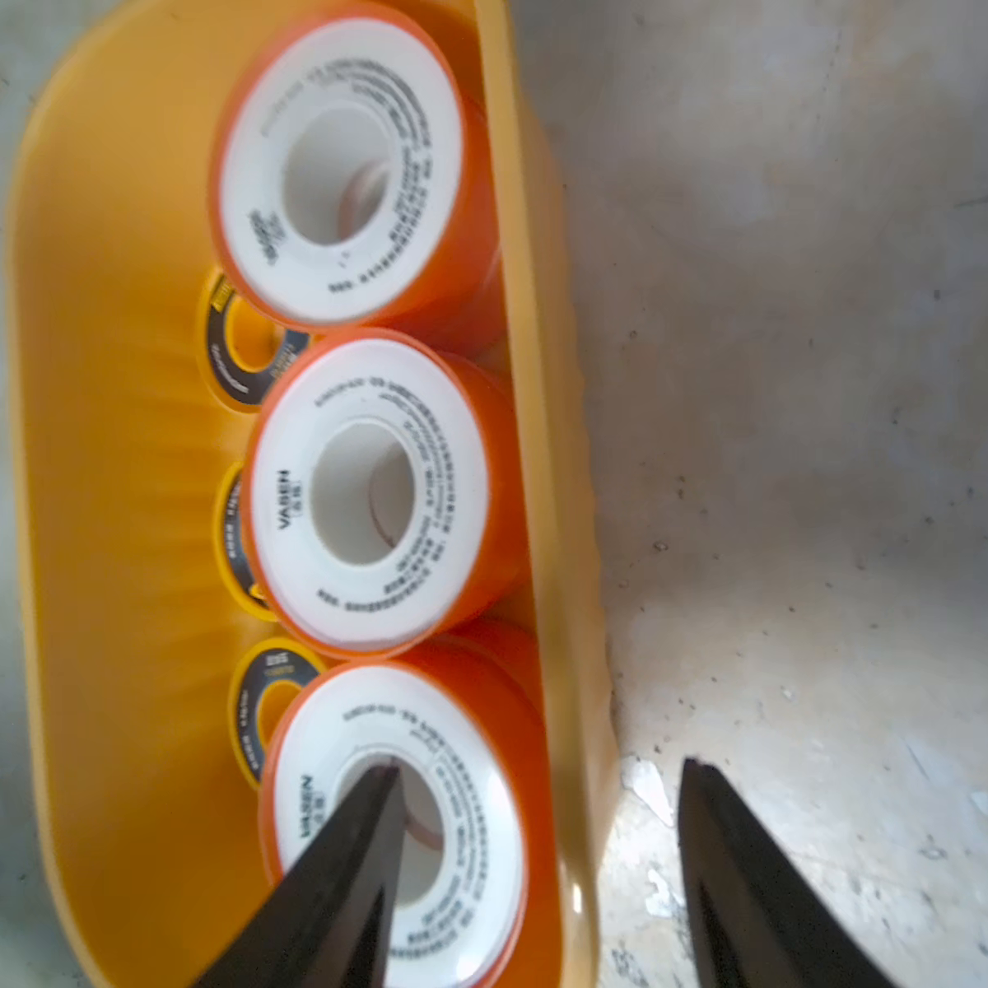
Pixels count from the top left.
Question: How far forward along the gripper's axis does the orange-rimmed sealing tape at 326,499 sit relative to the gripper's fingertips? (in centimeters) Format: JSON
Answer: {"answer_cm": 5.6}

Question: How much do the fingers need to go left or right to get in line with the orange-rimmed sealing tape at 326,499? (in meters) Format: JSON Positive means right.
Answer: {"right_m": -0.048}

